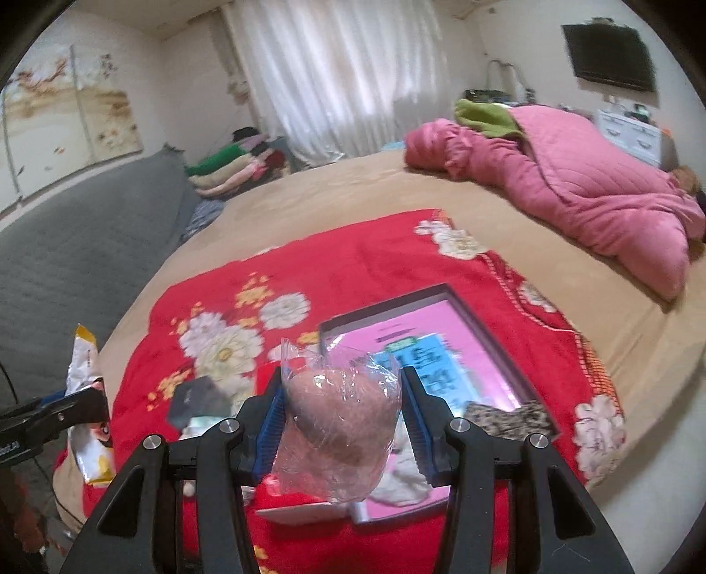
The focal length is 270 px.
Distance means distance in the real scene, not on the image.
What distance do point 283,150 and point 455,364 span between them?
104.36 inches

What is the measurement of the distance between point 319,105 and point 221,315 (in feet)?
8.232

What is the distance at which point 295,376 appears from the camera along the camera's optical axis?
99mm

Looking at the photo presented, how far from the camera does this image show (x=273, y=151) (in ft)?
7.279

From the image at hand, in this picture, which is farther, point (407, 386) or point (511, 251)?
point (511, 251)

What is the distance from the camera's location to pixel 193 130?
6.777ft

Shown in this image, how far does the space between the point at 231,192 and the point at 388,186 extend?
4.193ft

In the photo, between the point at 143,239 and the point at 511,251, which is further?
the point at 143,239

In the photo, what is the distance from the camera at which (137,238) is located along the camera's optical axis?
0.952 m

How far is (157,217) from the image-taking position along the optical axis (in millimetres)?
1131

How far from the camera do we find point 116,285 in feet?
2.522

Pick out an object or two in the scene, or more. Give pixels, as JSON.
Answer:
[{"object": "clear-wrapped pinkish soft bun", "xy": [340, 424]}]

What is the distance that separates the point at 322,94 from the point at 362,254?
2.438 m

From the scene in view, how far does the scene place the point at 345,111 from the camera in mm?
2231

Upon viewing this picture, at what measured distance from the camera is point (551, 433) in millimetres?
202

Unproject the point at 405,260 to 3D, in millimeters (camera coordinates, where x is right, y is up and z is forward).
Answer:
(117, 84, 537)

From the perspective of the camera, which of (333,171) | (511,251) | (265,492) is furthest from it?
(333,171)

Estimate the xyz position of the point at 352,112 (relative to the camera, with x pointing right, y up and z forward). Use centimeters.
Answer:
(4.6, 189.5, 225.5)
